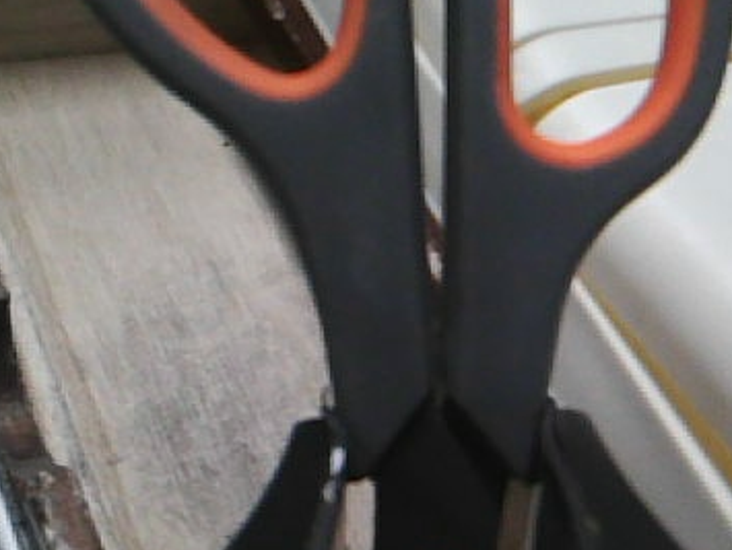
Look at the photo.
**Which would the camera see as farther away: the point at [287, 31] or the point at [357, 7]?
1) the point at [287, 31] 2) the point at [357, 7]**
1) the point at [287, 31]

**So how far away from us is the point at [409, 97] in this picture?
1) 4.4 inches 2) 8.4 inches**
1) 4.4 inches

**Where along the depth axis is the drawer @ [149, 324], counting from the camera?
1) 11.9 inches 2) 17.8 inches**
1) 11.9 inches

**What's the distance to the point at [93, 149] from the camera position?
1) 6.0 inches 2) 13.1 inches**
2) 13.1 inches

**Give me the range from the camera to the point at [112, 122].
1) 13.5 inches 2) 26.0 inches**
1) 13.5 inches

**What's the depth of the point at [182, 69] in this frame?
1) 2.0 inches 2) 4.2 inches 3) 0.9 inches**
2) 4.2 inches

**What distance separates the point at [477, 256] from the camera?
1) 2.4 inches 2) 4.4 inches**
2) 4.4 inches

